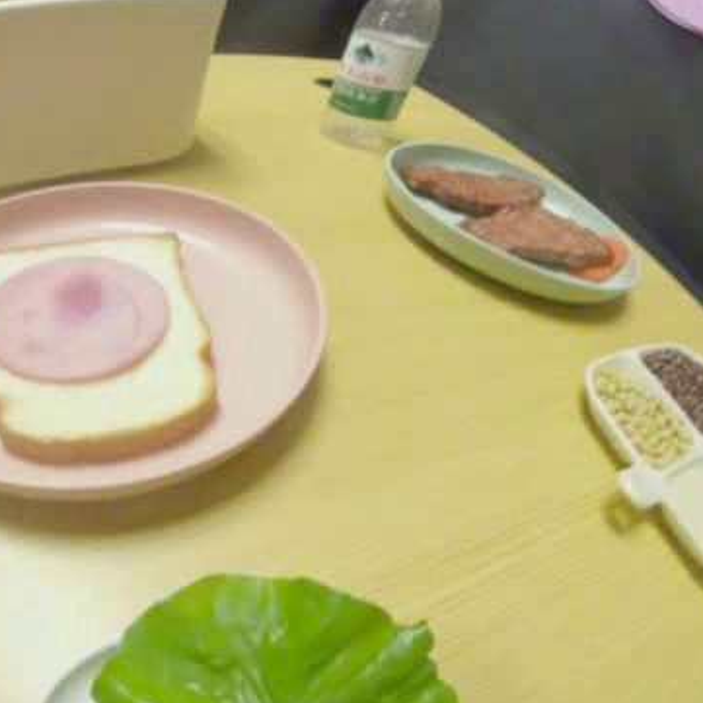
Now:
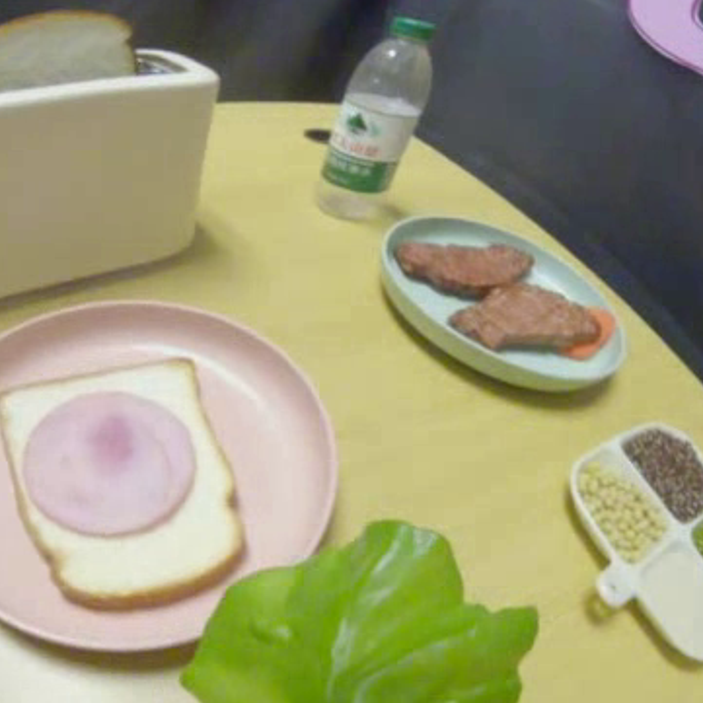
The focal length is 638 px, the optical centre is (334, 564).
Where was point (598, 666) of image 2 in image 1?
[620, 579]
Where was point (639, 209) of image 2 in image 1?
[652, 160]
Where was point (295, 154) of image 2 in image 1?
[302, 95]
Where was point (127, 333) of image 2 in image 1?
[113, 212]
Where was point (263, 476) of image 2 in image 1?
[244, 338]
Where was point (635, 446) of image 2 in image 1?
[654, 361]
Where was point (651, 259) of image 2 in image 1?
[664, 210]
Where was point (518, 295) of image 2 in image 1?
[528, 215]
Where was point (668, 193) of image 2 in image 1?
[681, 145]
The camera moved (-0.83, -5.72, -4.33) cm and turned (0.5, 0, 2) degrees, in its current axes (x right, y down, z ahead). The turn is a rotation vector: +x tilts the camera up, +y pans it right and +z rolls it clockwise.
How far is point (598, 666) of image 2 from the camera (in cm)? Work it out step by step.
In image 1: (620, 579)
Lens distortion: too large to triangulate
Estimated depth: about 31.5 cm
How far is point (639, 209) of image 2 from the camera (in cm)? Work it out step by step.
In image 1: (652, 160)
Lens distortion: too large to triangulate
Estimated depth: about 51.5 cm
